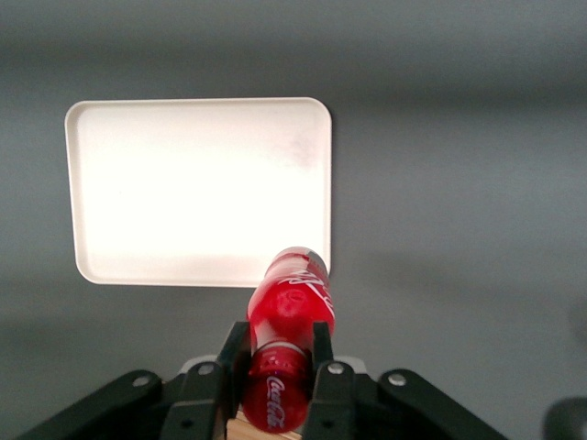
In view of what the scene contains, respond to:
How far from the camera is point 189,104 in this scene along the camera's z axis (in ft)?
1.619

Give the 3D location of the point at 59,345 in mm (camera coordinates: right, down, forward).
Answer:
(-377, 197, 552)

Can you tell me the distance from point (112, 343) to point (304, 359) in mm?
522

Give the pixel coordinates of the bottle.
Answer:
[287,334]

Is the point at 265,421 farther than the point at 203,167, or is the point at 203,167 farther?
the point at 203,167

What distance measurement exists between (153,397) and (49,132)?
1.794ft

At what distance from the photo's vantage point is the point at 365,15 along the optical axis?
1.532 feet

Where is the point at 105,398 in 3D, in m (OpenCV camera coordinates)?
(-0.053, 0.049, 0.096)

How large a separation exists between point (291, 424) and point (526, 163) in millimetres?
497

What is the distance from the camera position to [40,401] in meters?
0.566

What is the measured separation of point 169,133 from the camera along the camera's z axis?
19.72 inches

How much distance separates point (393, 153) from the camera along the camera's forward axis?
0.488 meters

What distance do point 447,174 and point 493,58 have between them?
0.163 metres

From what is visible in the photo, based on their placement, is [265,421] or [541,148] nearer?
[265,421]

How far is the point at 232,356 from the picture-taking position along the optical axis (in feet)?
0.406

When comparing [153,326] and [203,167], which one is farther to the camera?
[153,326]

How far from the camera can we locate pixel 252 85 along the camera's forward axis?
486 millimetres

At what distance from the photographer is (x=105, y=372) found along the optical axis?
55.4 centimetres
